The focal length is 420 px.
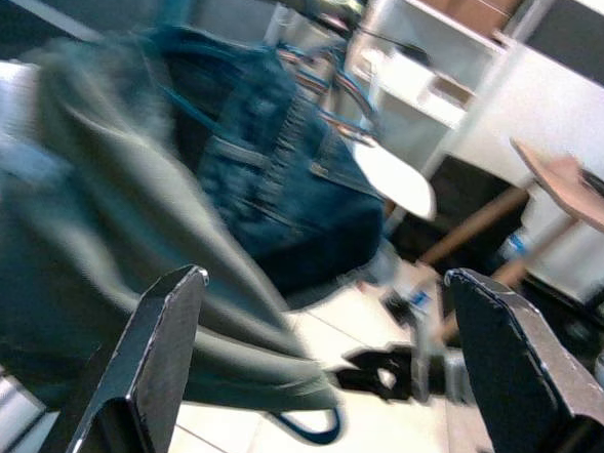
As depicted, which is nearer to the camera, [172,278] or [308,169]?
[172,278]

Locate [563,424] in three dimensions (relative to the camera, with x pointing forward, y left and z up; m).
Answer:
(0.066, -0.041, -0.031)

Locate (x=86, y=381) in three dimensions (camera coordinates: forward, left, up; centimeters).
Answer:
(6.9, 3.6, -2.6)

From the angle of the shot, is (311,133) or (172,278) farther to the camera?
(311,133)

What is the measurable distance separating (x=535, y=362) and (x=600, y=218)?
1288 millimetres

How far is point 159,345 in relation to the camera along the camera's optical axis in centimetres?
7.8

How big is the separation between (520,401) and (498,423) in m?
0.010

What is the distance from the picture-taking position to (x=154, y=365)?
0.245 feet

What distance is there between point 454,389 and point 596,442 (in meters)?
0.393

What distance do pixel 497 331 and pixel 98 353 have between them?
78 millimetres

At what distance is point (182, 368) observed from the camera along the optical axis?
0.093m

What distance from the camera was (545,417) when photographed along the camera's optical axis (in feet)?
0.228

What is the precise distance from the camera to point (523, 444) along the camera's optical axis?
0.075 metres

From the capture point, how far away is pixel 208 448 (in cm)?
91.1

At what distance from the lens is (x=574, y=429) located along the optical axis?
0.214ft

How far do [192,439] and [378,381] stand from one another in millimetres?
620

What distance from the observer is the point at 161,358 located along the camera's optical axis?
0.258 feet

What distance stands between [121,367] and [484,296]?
2.92 inches

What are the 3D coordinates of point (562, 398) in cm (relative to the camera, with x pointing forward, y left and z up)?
(6.6, -4.1, -2.7)

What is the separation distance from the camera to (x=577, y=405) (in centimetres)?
6.5
